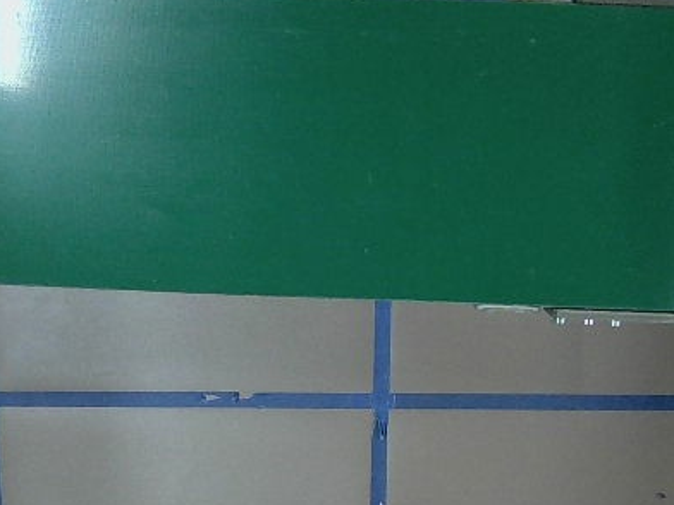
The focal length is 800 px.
> Work out how much farther the point at (315, 375) lies from the camera than the point at (406, 86) does.
approximately 9.0 cm
> Estimate the distance from the camera to the point at (375, 380).
approximately 48.7 cm
> What's the distance to the point at (401, 66) from the camera position?
approximately 39.7 cm
> Guess how far the point at (105, 488) is from the lens.
approximately 50.2 cm
